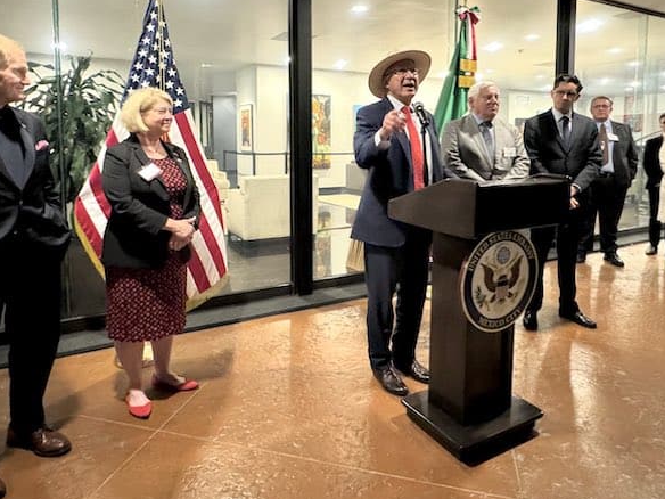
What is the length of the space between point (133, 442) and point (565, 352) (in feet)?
7.81

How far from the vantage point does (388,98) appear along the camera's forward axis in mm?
2484

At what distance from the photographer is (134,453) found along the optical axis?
1997 millimetres

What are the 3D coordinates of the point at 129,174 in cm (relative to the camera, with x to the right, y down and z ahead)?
(-84, -31, 210)

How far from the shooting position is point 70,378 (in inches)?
103

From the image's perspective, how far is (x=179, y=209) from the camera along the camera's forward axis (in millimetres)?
2246

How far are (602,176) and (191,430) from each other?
4758mm

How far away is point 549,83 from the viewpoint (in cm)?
751

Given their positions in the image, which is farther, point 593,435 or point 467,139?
point 467,139

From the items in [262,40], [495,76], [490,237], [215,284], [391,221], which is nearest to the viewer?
[490,237]

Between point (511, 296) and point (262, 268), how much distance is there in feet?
8.63

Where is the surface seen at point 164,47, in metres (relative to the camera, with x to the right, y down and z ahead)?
(-0.96, -1.16, 2.91)

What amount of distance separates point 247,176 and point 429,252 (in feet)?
6.53

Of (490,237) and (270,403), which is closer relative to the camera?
(490,237)

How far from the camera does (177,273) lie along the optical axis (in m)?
2.33

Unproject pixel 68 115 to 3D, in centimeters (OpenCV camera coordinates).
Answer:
(-164, -83, 311)

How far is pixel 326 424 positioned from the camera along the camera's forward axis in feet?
7.47

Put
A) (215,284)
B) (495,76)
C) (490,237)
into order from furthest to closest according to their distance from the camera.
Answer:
(495,76)
(215,284)
(490,237)

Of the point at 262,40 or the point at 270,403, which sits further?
the point at 262,40

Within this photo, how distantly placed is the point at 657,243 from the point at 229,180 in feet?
15.3

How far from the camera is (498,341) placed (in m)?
2.17

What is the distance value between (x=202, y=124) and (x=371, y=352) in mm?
2011

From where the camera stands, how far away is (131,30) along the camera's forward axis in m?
3.35
